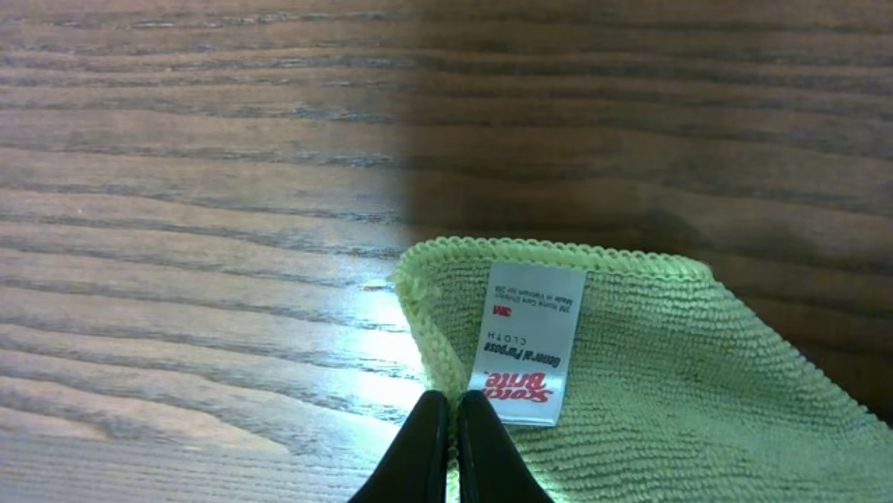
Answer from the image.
(1) Estimate how far from the lens the white label located at <530, 343> is. (Unit: m) A rough figure will do.
Solution: 0.11 m
(2) Find the true width of the white label located at <530, 343>. (Unit: m) A rough figure will do.
Solution: 0.02 m
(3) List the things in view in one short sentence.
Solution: There is a green Scotch-Brite cloth with a label on it, a wooden surface, and the dark tips of a gripper.
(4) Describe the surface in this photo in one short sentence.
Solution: The surface is brown wood with a visible grain and a bright patch of reflected light.
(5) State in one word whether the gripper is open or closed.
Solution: Closed
